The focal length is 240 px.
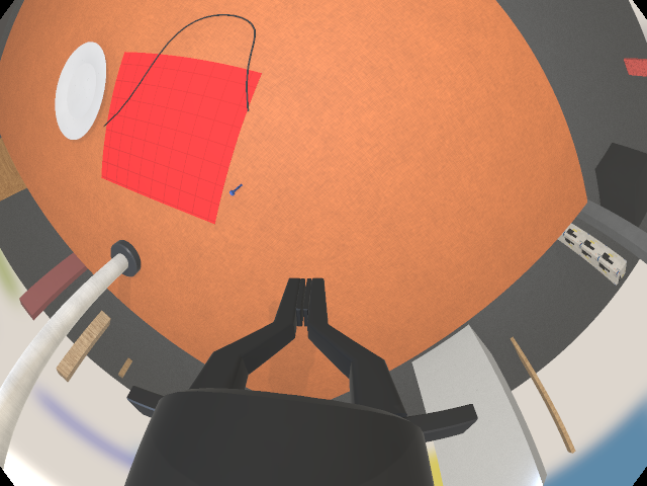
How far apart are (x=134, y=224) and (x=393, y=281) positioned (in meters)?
0.552

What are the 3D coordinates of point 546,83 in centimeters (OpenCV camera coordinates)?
(44.2, -31.6, 26.3)

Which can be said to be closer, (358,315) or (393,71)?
(393,71)

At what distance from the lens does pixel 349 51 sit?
0.931 feet

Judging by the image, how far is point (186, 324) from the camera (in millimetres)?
533

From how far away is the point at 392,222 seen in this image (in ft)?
1.334

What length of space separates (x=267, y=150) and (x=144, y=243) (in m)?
0.342

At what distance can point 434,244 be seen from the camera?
42.5cm

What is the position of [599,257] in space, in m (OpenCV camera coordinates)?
(1.578, 0.084, 0.742)

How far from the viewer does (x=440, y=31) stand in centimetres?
25.5

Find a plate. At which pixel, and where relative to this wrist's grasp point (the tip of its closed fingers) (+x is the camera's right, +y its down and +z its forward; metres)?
(92, 99), offset (-0.470, -0.317, 0.166)

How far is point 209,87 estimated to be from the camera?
30.4 centimetres

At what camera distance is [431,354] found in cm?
177.6

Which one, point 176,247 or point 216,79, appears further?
point 176,247

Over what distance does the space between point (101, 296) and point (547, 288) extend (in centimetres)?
422.3

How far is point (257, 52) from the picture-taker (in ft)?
0.927

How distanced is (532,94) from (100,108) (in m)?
0.850
